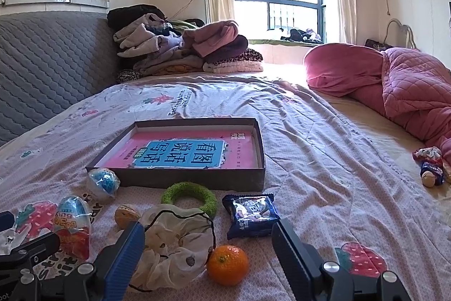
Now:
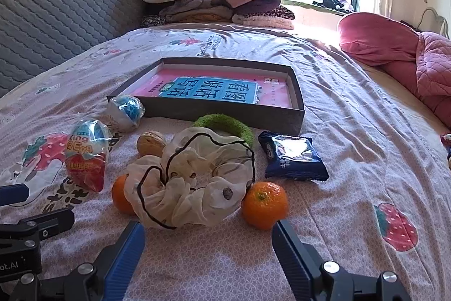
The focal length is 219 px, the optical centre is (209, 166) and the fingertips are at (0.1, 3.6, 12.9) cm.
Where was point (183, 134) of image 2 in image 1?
[151, 211]
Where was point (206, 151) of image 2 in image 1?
[172, 224]
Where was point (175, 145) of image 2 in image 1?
[144, 221]
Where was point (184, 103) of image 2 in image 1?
[155, 173]
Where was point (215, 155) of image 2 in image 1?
[180, 226]
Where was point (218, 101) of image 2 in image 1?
[185, 168]
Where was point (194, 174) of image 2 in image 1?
[164, 244]
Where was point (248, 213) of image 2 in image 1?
[212, 273]
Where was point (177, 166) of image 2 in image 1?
[147, 239]
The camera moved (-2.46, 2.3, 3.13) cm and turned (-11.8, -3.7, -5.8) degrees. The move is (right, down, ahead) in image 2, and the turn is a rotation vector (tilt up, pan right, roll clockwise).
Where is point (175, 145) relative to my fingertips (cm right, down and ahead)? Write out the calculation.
Match in image 1: (144, 221)
Lens distortion: too large to triangulate
Estimated depth: about 17.9 cm
Right of the camera = (x - centre x) * depth / focal length = (175 - 209) * 17.9 / 219 = -2.8 cm
Down from the camera = (y - centre y) * depth / focal length = (145 - 166) * 17.9 / 219 = -1.7 cm
Offset = (right, down, depth) - fingertips = (-2.8, -1.7, 17.9) - (0.1, 3.6, 12.9) = (-2.9, -5.3, 5.0) cm
Between the fingers? no
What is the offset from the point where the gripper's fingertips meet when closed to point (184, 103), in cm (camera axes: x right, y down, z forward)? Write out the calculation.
Match in image 1: (155, 173)
Lens distortion: too large to triangulate
Estimated depth: about 29.2 cm
Right of the camera: about -3.5 cm
Down from the camera: about -8.7 cm
Offset = (right, down, depth) - fingertips = (-3.5, -8.7, 29.2) - (0.1, 3.6, 12.9) = (-3.6, -12.3, 16.3) cm
Between the fingers? no
